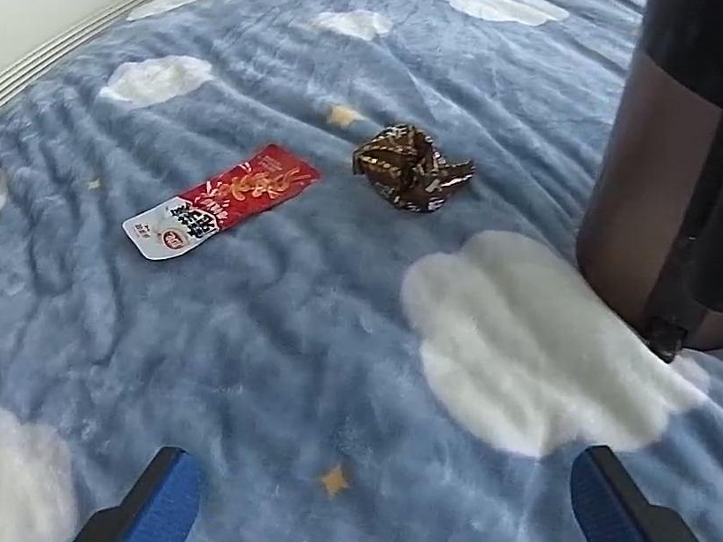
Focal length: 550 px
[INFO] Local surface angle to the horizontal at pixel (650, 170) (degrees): 88°
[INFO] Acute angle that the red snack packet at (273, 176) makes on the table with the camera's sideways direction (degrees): 40°
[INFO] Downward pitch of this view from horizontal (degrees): 46°
